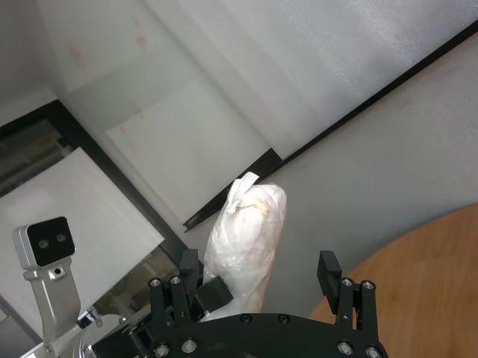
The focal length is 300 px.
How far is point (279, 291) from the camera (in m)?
1.487
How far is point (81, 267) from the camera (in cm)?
226.2
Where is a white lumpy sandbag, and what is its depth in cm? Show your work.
Pixel: (244, 236)
Edges: (208, 242), (274, 257)
Span in the image = √((274 − 208)² + (257 − 242)²) = 68 px
True span ≈ 4.5 cm
Distance from the camera = focal length × true span ÷ span in the image = 300 × 4.5 ÷ 68 = 19.9 cm
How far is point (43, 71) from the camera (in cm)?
223.4
